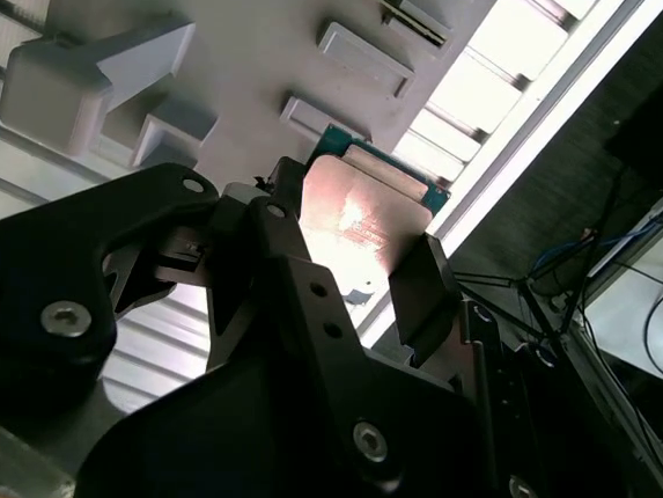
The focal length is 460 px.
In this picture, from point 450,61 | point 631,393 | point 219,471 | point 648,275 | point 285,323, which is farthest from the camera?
point 631,393

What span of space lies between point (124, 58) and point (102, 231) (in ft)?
0.441

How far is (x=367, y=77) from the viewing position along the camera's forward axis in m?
0.272

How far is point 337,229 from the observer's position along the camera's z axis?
145 millimetres

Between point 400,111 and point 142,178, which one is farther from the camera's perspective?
point 400,111

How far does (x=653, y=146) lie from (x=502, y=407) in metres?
1.237

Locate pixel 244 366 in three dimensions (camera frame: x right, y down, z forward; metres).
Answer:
(-0.014, 0.019, 0.073)

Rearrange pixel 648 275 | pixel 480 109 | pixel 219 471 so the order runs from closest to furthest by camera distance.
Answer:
1. pixel 219 471
2. pixel 480 109
3. pixel 648 275

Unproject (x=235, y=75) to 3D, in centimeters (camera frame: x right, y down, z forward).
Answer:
(-5.8, -10.5, 27.6)

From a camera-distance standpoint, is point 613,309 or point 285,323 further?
point 613,309

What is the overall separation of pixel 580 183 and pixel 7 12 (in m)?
1.287

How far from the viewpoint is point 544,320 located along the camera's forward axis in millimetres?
1113

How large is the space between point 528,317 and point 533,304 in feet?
0.168

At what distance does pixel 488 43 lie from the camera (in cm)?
27.2

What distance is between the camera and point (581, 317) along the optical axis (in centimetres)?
114.7

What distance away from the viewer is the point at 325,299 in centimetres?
8.5

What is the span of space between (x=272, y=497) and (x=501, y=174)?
299mm

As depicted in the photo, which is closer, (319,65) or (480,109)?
(319,65)

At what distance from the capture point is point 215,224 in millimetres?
103

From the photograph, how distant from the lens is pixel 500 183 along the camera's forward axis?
0.321 m

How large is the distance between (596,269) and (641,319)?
0.359m

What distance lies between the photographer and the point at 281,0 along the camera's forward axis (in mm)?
255

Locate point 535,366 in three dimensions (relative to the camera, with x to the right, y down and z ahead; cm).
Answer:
(4.7, 2.7, 10.7)
